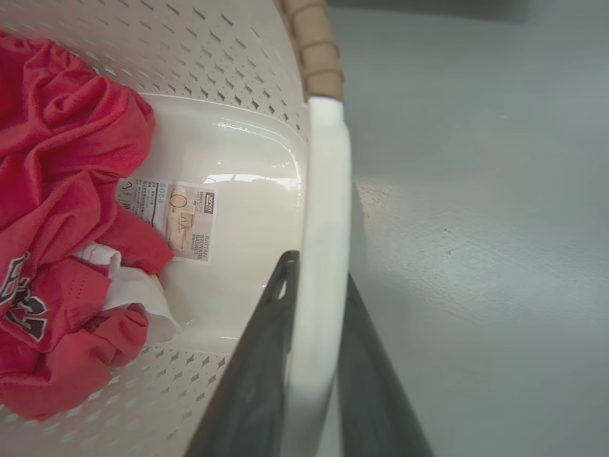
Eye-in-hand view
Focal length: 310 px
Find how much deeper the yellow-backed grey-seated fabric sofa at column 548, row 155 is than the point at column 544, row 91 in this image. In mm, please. can't see any yellow-backed grey-seated fabric sofa
depth of the small label
In mm, please. 243 mm
If I'm looking through this camera, how far away is the point at column 201, row 385? In mm, please. 208 mm
From the viewpoint of this shot, is the point at column 131, row 110 under 100 mm away? no
